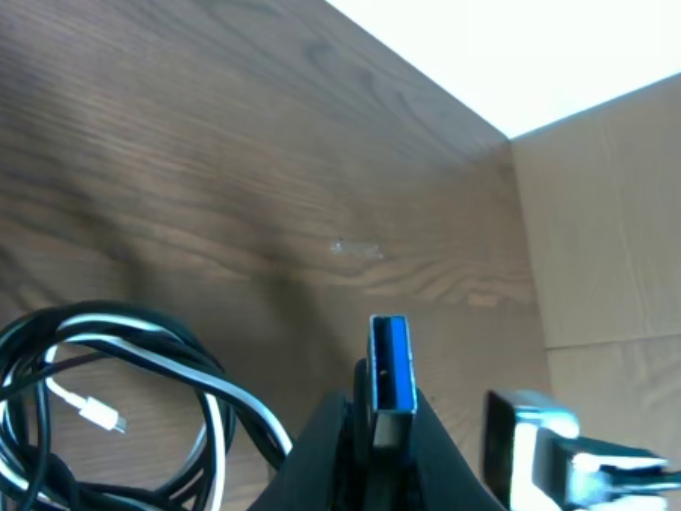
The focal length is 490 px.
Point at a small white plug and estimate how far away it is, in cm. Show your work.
Pixel: (97, 413)
Endpoints: (85, 406), (124, 427)
Size in the image = √((124 − 85)² + (427 − 406)²) = 44 px
True size ≈ 2.6 cm
Distance from the camera = focal length × true size ÷ size in the image = 490 × 2.6 ÷ 44 = 29.0 cm
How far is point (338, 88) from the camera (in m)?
0.559
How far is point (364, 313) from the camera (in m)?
0.503
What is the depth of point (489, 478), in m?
0.201
